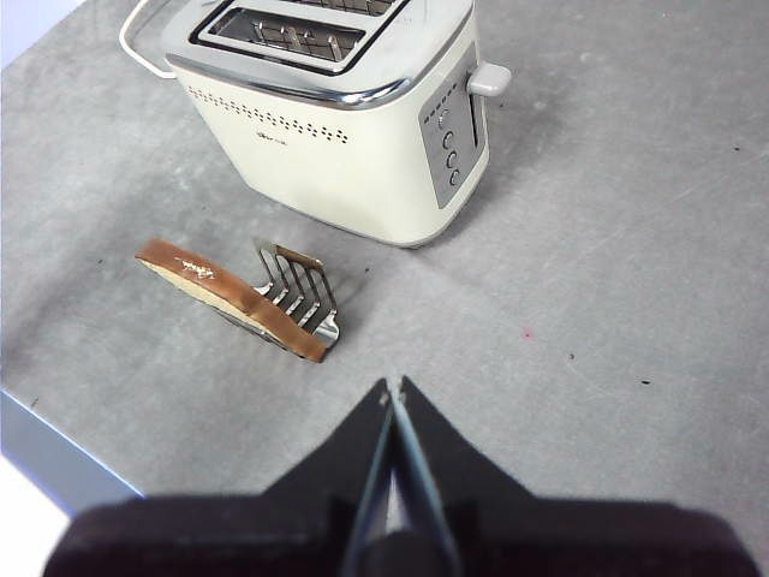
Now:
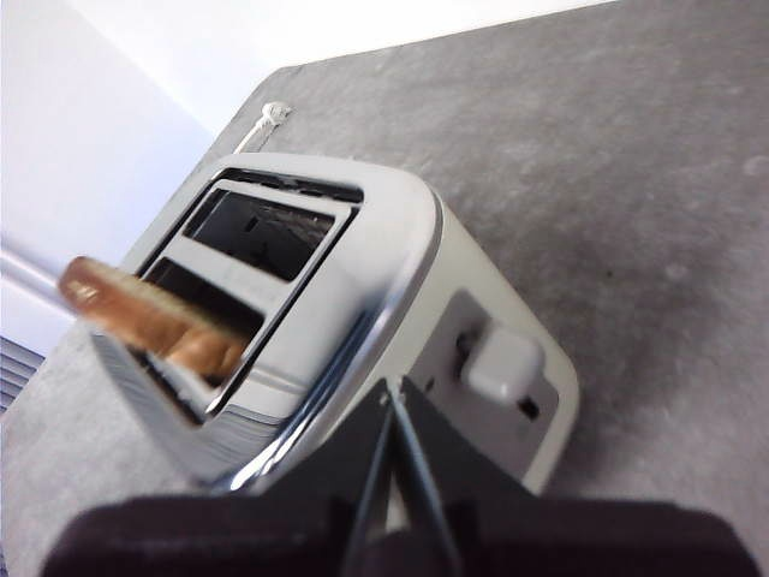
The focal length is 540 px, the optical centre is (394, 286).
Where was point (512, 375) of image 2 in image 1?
[497, 83]
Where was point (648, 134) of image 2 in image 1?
[527, 32]
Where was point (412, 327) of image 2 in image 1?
[458, 44]
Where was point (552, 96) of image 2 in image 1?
out of view
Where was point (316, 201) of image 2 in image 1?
out of view
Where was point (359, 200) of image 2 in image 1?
out of view
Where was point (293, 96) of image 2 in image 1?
out of view
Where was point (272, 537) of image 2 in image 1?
on the gripper
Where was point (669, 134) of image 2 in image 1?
[540, 34]
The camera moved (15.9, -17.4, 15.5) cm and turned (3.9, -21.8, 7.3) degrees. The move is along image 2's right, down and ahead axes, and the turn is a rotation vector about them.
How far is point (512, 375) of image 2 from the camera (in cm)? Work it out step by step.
In image 1: (497, 83)
Lens distortion: small
Without the rotation = (497, 83) rotated by (-3.9, 21.8, -7.3) degrees = (702, 70)
Shift in y = 70 - 375 = -305 px
Pixels from centre = 70 - 286 = -216 px
Depth = (focal length * move down - pixels from centre * move ahead) / shift = (540 * (-17.4) - (-216) * 15.5) / (-305) = (-9396 - (-3348)) / (-305) = -6048 / (-305) = 19.8 cm
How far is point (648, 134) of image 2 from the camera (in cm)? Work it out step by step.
In image 1: (527, 32)
Lens distortion: small
Without the rotation = (527, 32) rotated by (-3.9, 21.8, -7.3) degrees = (731, 5)
Shift in y = 5 - 134 = -129 px
Pixels from centre = 5 - 286 = -281 px
Depth = (focal length * move down - pixels from centre * move ahead) / shift = (540 * (-17.4) - (-281) * 15.5) / (-129) = (-9396 - (-4355.5)) / (-129) = -5040.5 / (-129) = 39.1 cm
